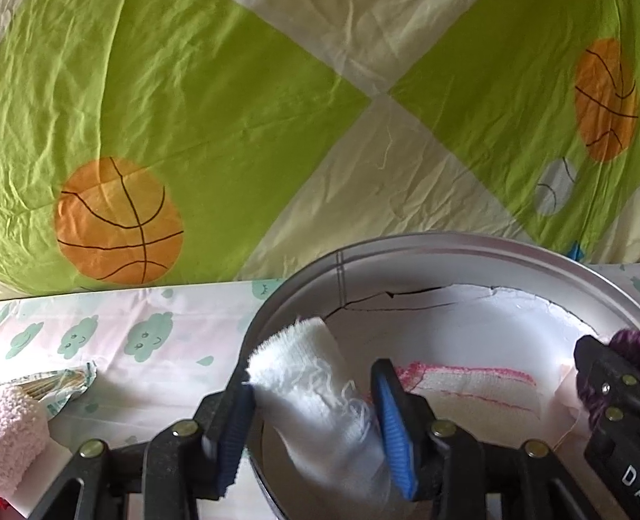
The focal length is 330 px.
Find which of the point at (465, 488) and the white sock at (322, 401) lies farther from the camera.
white sock at (322, 401)
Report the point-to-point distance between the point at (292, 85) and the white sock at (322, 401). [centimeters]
22.0
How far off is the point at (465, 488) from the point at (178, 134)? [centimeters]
27.1
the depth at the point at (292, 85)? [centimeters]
22.1
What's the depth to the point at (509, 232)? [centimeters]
31.3
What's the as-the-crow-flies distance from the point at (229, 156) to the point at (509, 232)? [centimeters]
29.4
